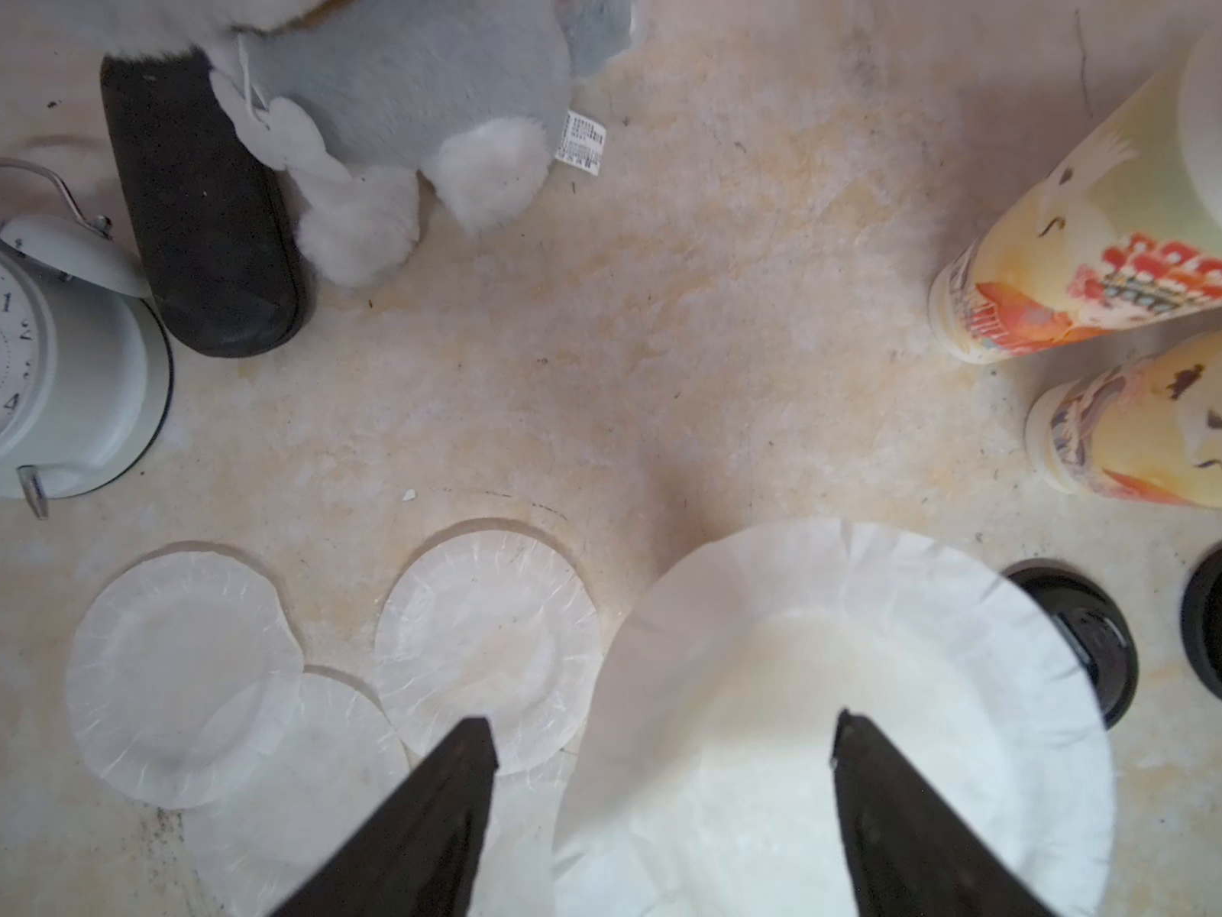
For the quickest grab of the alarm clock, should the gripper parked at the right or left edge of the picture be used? left
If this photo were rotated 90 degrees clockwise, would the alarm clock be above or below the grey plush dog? above
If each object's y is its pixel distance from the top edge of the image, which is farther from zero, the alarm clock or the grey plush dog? the alarm clock
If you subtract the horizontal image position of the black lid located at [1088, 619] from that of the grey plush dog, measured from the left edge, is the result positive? no
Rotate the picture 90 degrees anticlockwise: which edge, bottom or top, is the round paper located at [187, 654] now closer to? bottom
